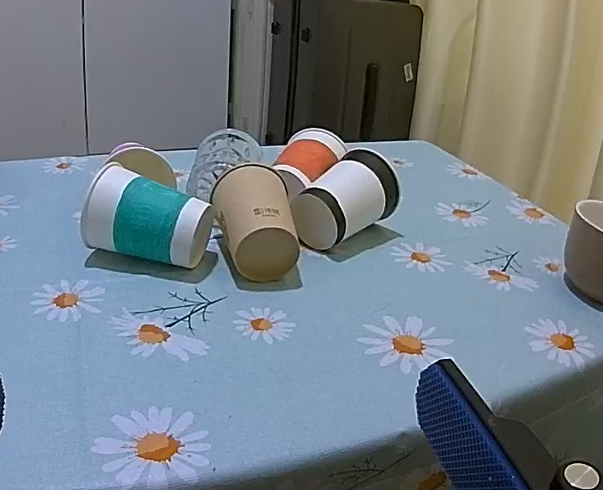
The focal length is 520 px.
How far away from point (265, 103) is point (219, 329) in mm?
1368

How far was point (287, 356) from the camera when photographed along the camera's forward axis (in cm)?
33.1

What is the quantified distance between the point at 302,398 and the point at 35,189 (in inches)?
15.45

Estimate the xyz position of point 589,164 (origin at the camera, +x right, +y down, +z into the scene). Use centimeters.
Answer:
(63.4, -16.3, 99.8)

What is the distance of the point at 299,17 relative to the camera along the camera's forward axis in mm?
1339

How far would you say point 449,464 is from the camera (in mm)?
102

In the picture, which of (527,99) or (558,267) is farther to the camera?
(527,99)

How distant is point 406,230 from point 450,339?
17.7 centimetres

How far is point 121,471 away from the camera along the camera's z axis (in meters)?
0.231

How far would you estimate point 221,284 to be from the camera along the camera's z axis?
0.399 m

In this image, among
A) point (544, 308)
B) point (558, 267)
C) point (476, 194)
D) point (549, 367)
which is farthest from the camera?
point (476, 194)

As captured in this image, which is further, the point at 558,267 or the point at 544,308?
the point at 558,267

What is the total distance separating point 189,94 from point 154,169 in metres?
1.370

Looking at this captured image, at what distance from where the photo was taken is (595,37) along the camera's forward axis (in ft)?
2.994

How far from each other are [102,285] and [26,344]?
86mm

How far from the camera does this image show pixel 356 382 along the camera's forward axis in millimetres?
316

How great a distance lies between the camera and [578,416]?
377mm

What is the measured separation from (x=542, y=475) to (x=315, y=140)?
0.480 metres

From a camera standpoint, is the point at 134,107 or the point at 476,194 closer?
the point at 476,194

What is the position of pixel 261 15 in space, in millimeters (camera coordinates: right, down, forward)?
(-106, -718, 1520)

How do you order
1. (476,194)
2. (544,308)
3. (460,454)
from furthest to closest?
(476,194) → (544,308) → (460,454)

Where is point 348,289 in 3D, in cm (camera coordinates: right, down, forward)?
(3.8, 3.5, 41.3)

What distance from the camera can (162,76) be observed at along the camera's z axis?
5.437 ft
